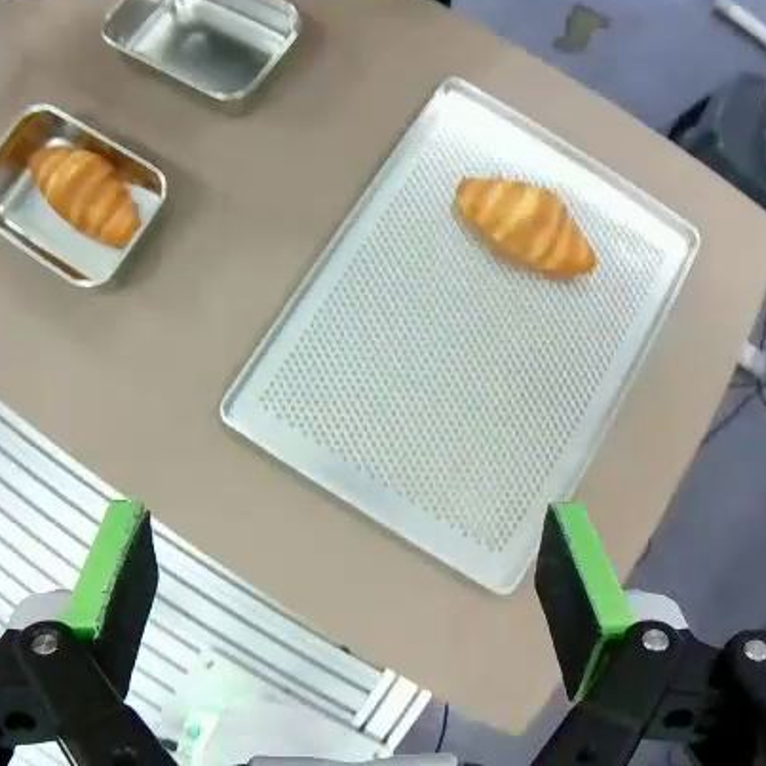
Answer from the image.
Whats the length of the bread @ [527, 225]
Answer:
Roughly 13.5 cm.
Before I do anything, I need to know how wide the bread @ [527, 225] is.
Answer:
Roughly 7.1 cm.
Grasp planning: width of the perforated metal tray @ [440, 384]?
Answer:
Roughly 30.8 cm.
